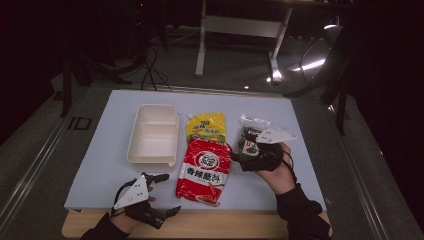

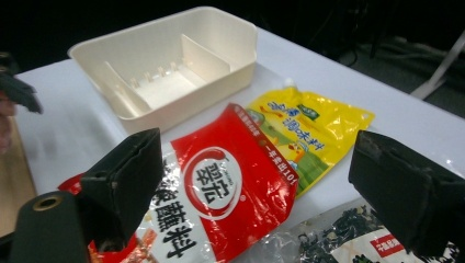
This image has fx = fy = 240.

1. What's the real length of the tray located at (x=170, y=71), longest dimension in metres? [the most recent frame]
about 0.248 m
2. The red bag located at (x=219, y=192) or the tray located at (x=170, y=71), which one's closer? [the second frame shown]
the red bag
